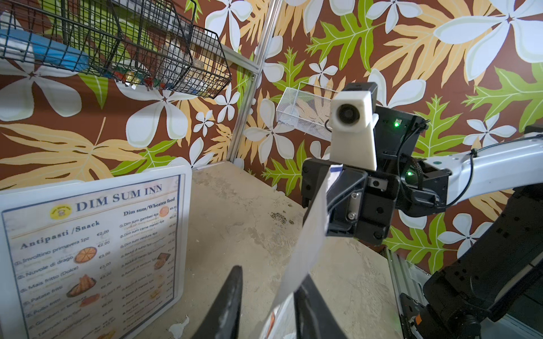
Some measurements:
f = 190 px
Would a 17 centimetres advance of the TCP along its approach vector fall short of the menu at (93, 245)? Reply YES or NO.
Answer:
NO
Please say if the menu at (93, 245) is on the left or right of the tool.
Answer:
left
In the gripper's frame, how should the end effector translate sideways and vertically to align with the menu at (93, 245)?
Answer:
left: 17.3 centimetres and down: 5.9 centimetres
